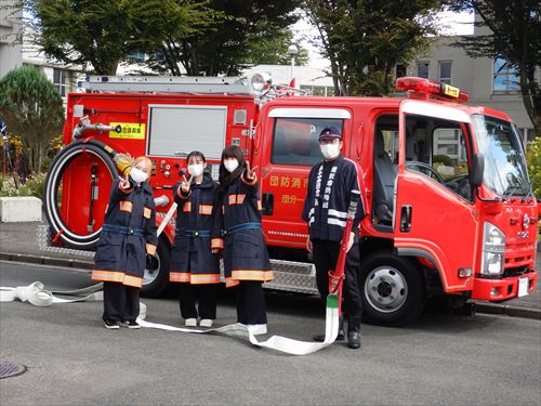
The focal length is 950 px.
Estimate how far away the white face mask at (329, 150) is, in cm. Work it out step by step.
Edges: (320, 151), (339, 151)
Physical size ≈ 15.9 cm
Size in the image = 339 − 320 = 19 px
Depth = focal length × physical size ÷ size in the image = 950 × 15.9 ÷ 19 = 795.0 cm
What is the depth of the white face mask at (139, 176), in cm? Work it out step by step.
Edges: (129, 171), (146, 180)
Physical size ≈ 15.9 cm
Size in the image = √((146 − 129)² + (180 − 171)²) = 19 px
Depth = focal length × physical size ÷ size in the image = 950 × 15.9 ÷ 19 = 795.0 cm
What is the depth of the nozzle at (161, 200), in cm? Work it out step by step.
Edges: (153, 201), (169, 201)
Physical size ≈ 16.7 cm
Size in the image = 169 − 153 = 16 px
Depth = focal length × physical size ÷ size in the image = 950 × 16.7 ÷ 16 = 991.6 cm
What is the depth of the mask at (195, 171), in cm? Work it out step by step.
Edges: (187, 168), (204, 168)
Physical size ≈ 14.6 cm
Size in the image = 204 − 187 = 17 px
Depth = focal length × physical size ÷ size in the image = 950 × 14.6 ÷ 17 = 815.9 cm
